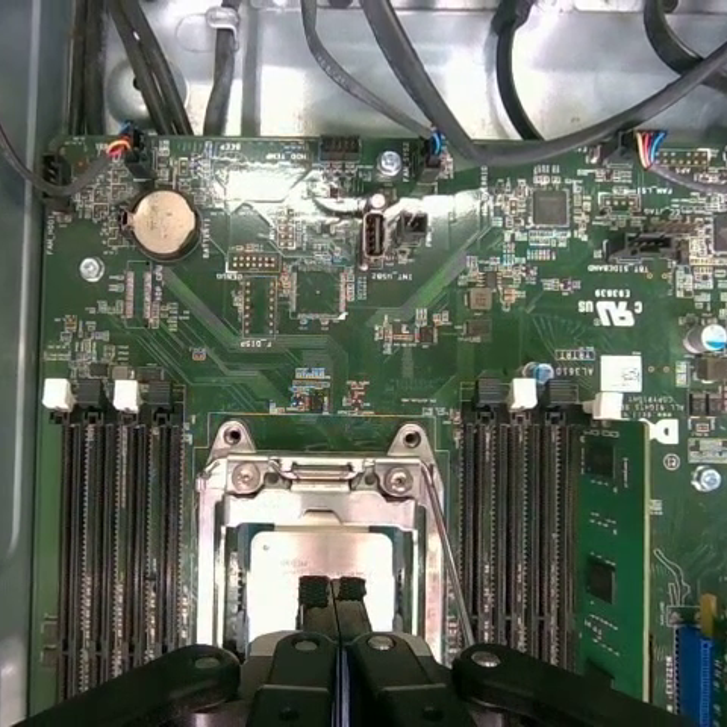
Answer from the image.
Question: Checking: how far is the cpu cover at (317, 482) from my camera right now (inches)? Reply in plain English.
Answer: The cpu cover at (317, 482) has a depth from the camera of 7.2 in.

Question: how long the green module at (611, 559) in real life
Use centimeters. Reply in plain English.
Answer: Physically, the green module at (611, 559) is about 6.7 cm in length.

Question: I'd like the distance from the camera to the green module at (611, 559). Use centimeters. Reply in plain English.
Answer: The green module at (611, 559) has a depth from the camera of 16.5 cm.

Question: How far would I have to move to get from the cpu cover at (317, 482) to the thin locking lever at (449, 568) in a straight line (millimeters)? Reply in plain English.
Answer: From the cpu cover at (317, 482) to the thin locking lever at (449, 568) it is 49 mm.

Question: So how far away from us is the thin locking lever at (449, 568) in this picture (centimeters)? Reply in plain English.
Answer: Looking through the camera, the thin locking lever at (449, 568) is about 18.4 cm away.

